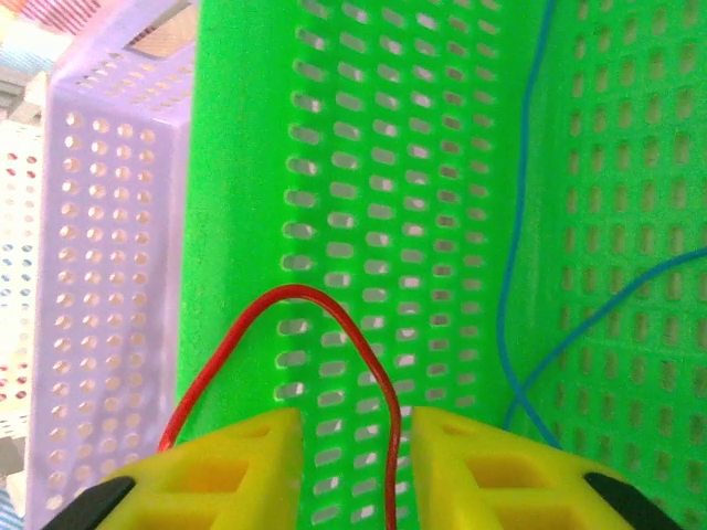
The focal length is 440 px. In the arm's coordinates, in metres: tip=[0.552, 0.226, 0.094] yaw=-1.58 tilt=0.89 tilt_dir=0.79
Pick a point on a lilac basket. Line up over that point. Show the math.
Lilac basket: at (116, 137)
Where the gripper would land: (494, 388)
Error right in the image ≈ -0.244 m
Error up in the image ≈ 0.149 m
Image right, in the arm's axes = (cos(yaw), sin(yaw)) = (cos(-1.58), sin(-1.58)) = (-0.009, -1.000)
Image up, in the arm's axes = (-sin(yaw), cos(yaw)) = (1.000, -0.009)
Move = error right × image right + error up × image up = -0.244 × (-0.009, -1.000) + 0.149 × (1.000, -0.009) = (0.151, 0.243) m
Target = tip + move = (0.552, 0.226) + (0.151, 0.243) = (0.703, 0.469) m
Distance to move = √(0.151² + 0.243²) = 0.286 m
Lined up already (within 0.02 m)? 0.286 ≥ 0.02, so no
